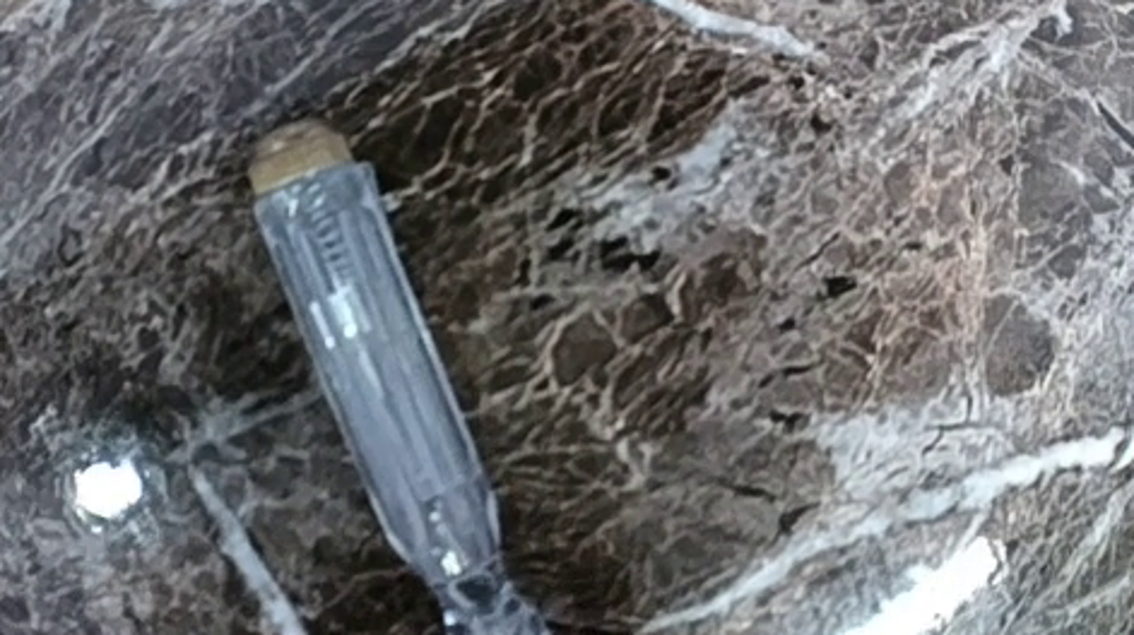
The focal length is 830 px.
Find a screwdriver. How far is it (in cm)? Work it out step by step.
Position in the image: (321, 217)
Edge pixels: (377, 516), (485, 475)
Span in the image = √((485 - 377)² + (516 - 475)²) = 116 px
Physical span ≈ 1.4 cm
Distance = focal length · physical span / span in the image = 830 · 1.4 / 116 = 10.0 cm
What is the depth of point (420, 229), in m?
0.108
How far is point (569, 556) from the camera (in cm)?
10.7
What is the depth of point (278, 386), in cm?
10.6
